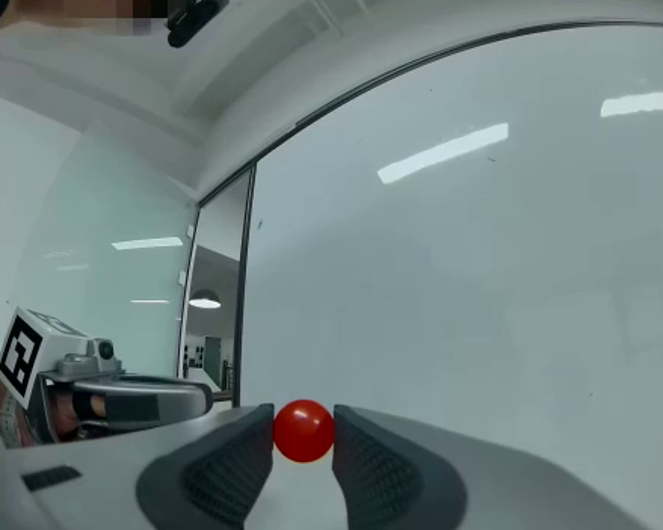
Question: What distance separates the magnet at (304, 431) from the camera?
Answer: 89 mm

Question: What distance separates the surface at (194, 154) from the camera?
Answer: 1849 mm

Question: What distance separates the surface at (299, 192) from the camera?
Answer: 392 mm

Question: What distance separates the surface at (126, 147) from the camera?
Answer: 982 mm

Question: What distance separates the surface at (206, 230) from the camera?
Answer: 1747 mm

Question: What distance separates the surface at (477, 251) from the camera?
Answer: 215 mm

